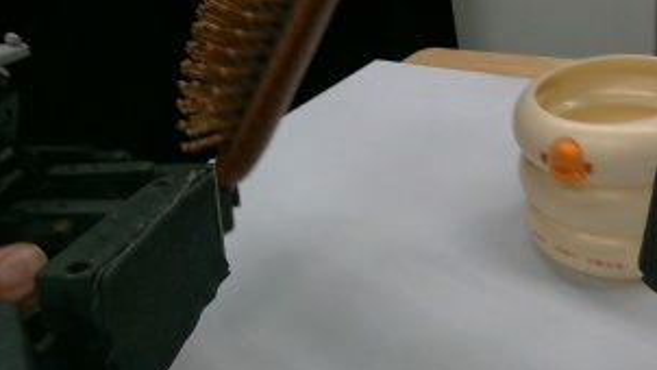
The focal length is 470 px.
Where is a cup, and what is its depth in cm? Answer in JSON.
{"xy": [645, 127], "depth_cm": 21.2}
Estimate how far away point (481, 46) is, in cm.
175.8
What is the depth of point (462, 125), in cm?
45.4
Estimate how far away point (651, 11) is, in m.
1.326
